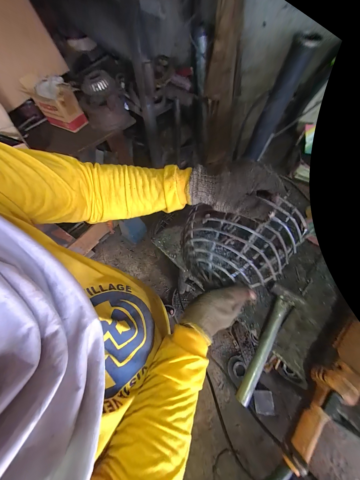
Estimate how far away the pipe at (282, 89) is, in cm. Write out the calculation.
Edges: (310, 33), (247, 159)
Actual size across the line of sight ≈ 37.3 cm
Apparent size = √((310 − 247)² + (159 − 33)²) = 141 px
Focal length ≈ 170 px
Depth = focal length × actual size ÷ apparent size = 170 × 37.3 ÷ 141 = 45.0 cm
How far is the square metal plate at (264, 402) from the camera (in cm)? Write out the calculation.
Edges: (264, 390), (264, 416)
Actual size across the line of sight ≈ 14.4 cm
Apparent size = 416 − 390 = 26 px
Depth = focal length × actual size ÷ apparent size = 170 × 14.4 ÷ 26 = 94.2 cm
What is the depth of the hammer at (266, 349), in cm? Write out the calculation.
Edges: (293, 293), (236, 398)
Actual size across the line of sight ≈ 24.6 cm
Apparent size = √((293 − 236)² + (398 − 293)²) = 119 px
Depth = focal length × actual size ÷ apparent size = 170 × 24.6 ÷ 119 = 35.1 cm
